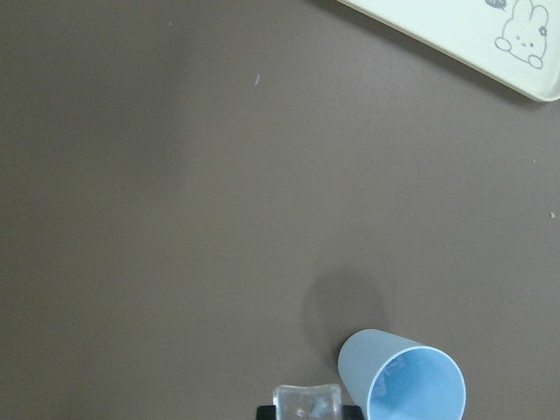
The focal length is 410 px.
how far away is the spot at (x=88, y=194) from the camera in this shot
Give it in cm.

approximately 30.7cm

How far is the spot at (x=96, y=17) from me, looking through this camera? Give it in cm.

approximately 30.8cm

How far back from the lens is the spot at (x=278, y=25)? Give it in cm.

approximately 34.2cm

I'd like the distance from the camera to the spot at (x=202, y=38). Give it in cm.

approximately 32.7cm

